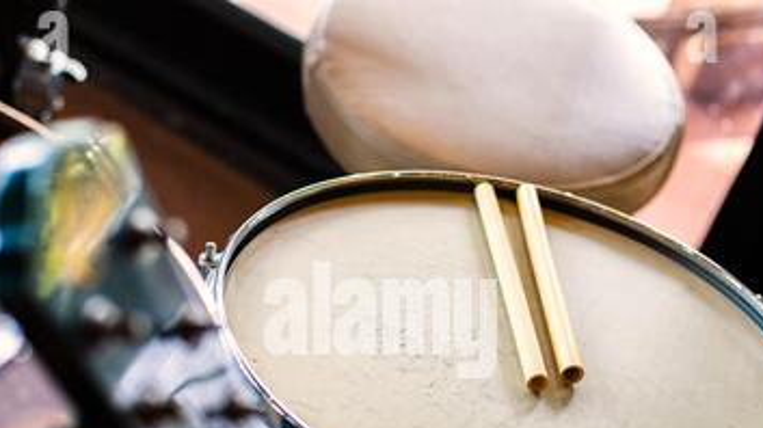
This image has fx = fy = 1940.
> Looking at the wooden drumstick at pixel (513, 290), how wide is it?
1.3 cm
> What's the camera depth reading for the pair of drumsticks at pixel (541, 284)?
117.6 cm
